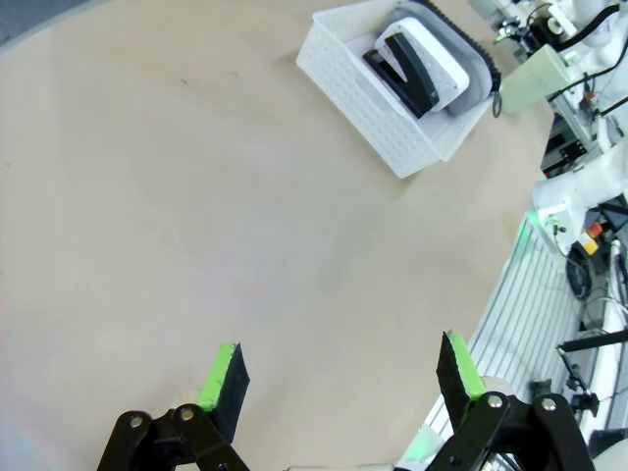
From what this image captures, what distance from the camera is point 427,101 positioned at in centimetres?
44.1

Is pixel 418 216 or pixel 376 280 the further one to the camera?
pixel 418 216

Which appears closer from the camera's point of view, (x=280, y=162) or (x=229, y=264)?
(x=229, y=264)

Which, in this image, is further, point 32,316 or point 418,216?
point 418,216

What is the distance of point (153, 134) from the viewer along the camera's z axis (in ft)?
0.969

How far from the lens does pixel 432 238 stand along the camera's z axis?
0.412 metres

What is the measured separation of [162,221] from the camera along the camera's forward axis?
28.0 cm

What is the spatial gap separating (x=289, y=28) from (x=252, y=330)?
37.6 centimetres

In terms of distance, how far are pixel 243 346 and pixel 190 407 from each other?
195 millimetres

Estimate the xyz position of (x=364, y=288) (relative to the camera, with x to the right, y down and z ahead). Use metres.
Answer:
(0.050, 0.047, 0.350)

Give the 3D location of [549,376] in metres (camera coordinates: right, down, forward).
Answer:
(0.577, 0.331, 0.694)

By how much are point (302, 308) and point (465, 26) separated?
0.770 metres

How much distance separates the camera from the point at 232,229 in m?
0.306

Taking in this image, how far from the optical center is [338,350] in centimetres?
31.8

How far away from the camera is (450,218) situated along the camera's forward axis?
438 mm

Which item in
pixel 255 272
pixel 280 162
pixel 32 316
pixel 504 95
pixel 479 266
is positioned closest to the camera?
pixel 32 316

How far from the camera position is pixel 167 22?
334mm

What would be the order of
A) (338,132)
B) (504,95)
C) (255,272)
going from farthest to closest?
(504,95) → (338,132) → (255,272)

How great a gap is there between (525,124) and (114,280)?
79.1 centimetres

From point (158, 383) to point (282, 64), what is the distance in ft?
1.182

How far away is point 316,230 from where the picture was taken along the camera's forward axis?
1.129 ft

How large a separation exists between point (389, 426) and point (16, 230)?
38.5 centimetres

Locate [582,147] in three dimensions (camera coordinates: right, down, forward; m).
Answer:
(1.341, -0.467, 1.382)
